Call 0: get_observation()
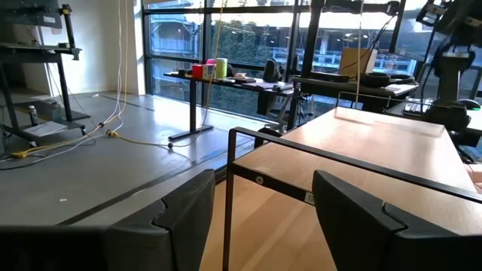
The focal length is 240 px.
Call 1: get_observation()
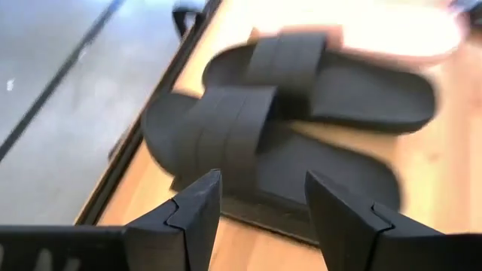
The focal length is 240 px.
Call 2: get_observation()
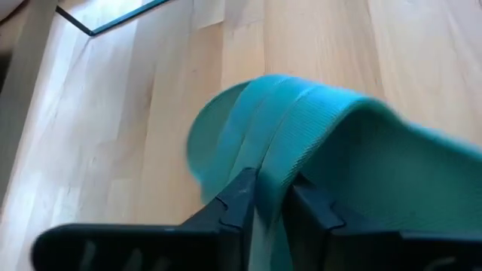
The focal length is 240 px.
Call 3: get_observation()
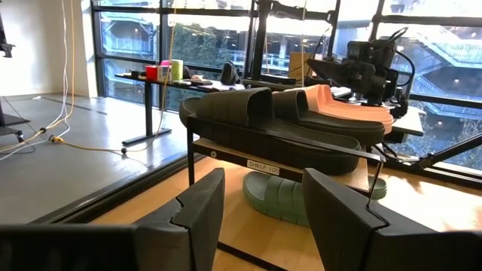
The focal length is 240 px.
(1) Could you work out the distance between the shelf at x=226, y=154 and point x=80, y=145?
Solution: Approx. 2.93 metres.
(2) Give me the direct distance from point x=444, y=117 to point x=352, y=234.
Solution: Approx. 3.28 metres.
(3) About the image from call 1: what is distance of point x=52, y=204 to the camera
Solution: Approx. 1.25 metres.
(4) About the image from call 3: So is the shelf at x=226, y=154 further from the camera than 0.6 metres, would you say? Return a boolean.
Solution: False
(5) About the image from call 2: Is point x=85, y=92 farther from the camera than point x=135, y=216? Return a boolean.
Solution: True
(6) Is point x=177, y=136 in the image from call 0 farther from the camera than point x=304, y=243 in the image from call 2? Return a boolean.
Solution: True
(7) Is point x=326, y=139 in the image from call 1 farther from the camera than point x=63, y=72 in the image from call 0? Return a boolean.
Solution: False
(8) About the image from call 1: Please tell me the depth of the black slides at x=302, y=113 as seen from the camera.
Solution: Approx. 0.24 metres.
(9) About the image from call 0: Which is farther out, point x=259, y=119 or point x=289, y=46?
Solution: Point x=259, y=119.
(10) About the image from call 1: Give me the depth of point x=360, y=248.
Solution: Approx. 0.07 metres.
